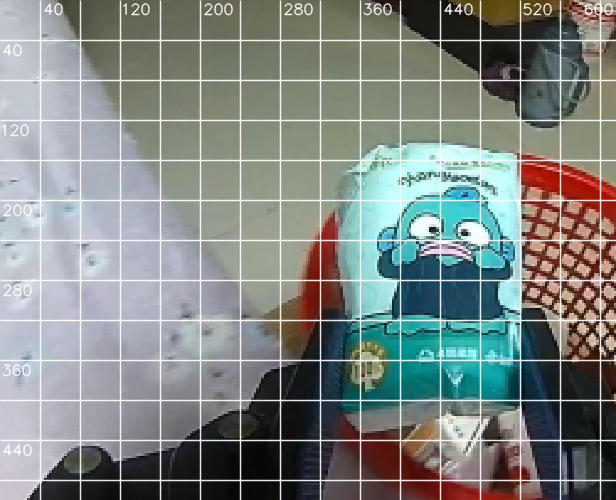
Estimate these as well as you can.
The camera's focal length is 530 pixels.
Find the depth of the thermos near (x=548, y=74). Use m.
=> Approx. 1.494 m.
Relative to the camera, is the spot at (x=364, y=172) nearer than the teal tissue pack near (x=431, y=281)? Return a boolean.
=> False
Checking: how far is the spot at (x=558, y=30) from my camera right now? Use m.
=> Approx. 1.434 m.
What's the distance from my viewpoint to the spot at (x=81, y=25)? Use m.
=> Approx. 2.129 m.
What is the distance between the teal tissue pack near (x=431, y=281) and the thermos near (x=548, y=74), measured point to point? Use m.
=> Approx. 1.662 m.
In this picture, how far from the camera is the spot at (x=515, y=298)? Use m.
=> Approx. 0.108 m.
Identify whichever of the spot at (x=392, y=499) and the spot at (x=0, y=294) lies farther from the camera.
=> The spot at (x=0, y=294).
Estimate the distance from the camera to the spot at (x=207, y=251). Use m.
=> Approx. 0.285 m.
